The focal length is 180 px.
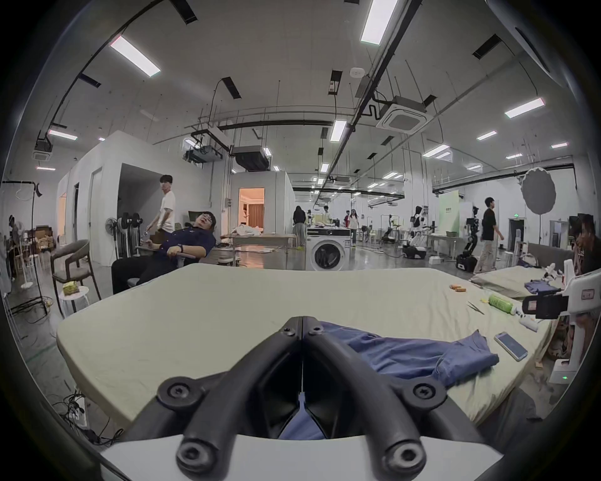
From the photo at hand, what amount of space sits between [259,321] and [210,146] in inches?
259.66

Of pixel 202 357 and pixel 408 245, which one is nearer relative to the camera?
pixel 202 357

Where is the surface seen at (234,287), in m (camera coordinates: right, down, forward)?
(-0.341, 0.243, 0.851)

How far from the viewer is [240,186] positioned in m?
7.14

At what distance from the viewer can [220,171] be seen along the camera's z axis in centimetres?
635.3

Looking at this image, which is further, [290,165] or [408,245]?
[290,165]

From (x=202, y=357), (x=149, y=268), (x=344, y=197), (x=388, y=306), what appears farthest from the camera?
(x=344, y=197)

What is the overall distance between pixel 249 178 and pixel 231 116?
110.91 inches

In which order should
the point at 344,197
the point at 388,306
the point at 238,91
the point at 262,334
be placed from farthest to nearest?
the point at 344,197, the point at 238,91, the point at 388,306, the point at 262,334

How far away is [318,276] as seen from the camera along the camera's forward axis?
3.729ft

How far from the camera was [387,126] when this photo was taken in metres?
3.30

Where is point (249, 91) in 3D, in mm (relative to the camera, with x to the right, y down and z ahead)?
(-1716, -4997, 4382)

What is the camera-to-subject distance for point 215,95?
4296 mm

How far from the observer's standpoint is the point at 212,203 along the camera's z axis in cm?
644.4

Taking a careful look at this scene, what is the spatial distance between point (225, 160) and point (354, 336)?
7.59 metres

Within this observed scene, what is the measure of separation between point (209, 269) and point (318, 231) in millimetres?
1511

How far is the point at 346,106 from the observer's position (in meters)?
5.18

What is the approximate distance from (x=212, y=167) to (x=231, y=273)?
689.4cm

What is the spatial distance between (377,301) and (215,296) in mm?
734

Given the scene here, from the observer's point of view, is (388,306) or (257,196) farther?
(257,196)

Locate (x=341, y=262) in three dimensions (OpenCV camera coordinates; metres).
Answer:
(0.559, 0.294, 2.366)

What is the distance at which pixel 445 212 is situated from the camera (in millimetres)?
4432

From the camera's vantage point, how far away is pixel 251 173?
708.4 cm
